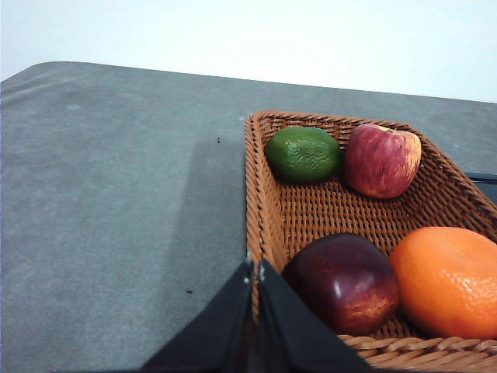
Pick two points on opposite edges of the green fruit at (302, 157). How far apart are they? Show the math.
Physical size: about 5.6 cm
Opposite edges: (302, 127), (302, 182)
Size in the image = 182 - 127 = 55 px
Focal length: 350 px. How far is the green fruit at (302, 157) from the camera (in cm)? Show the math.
Depth = focal length * physical size / size in the image = 350 * 5.6 / 55 = 35.6 cm
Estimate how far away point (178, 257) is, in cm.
28.4
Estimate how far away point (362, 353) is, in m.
0.163
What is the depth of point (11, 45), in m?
0.661
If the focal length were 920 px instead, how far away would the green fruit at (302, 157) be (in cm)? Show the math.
Depth = focal length * physical size / size in the image = 920 * 5.6 / 55 = 93.7 cm
